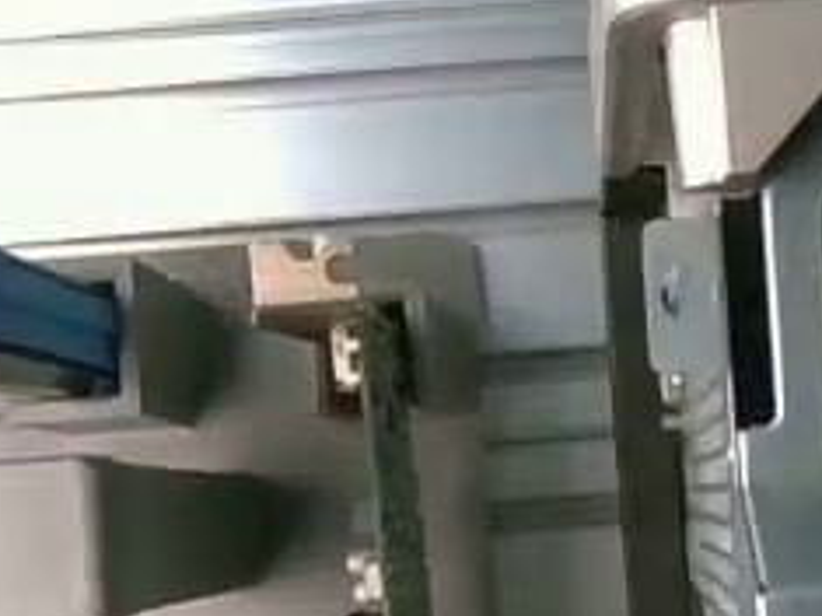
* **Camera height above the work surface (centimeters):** 37
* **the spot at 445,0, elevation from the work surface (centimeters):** 0
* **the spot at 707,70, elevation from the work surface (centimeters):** 16
